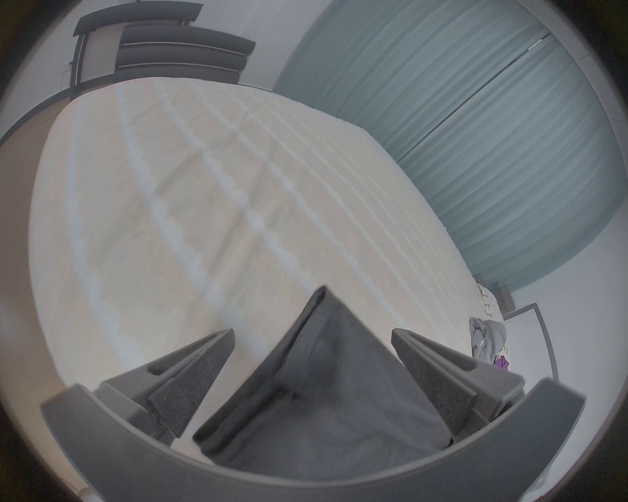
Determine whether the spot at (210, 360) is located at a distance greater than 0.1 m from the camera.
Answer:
nope
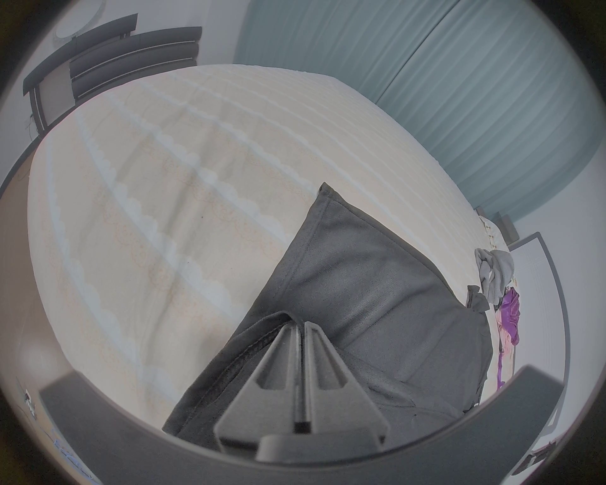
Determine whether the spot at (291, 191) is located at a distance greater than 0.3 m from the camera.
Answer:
nope
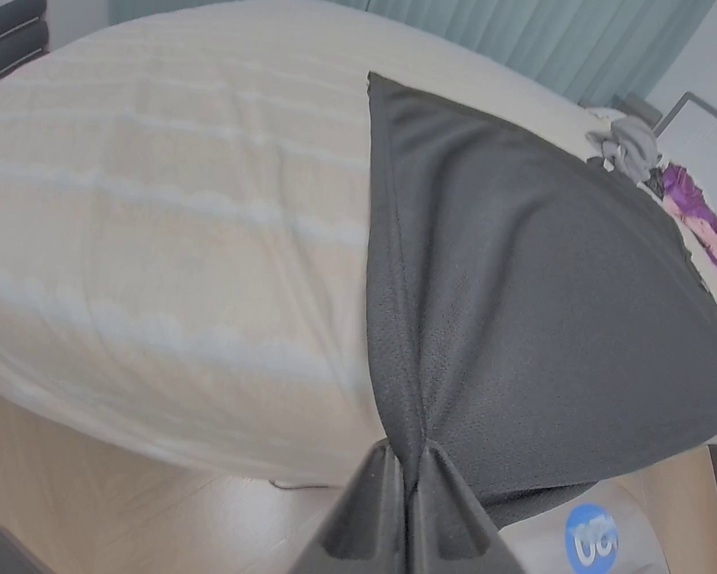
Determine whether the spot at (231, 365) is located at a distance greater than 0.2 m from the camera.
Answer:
nope
